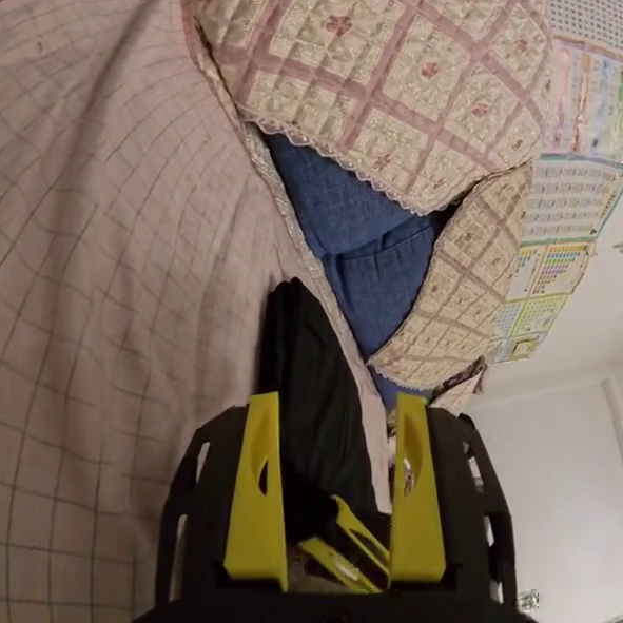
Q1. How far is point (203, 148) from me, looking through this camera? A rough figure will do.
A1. 0.5 m

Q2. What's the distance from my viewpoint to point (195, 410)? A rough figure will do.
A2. 0.4 m

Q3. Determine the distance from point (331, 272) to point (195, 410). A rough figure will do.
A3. 1.1 m

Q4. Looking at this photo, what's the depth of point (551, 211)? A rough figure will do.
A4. 1.9 m

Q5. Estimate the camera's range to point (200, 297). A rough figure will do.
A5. 0.4 m

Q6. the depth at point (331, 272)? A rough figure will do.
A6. 1.4 m

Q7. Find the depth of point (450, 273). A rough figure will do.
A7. 1.4 m

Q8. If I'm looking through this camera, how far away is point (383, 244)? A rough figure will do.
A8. 1.3 m

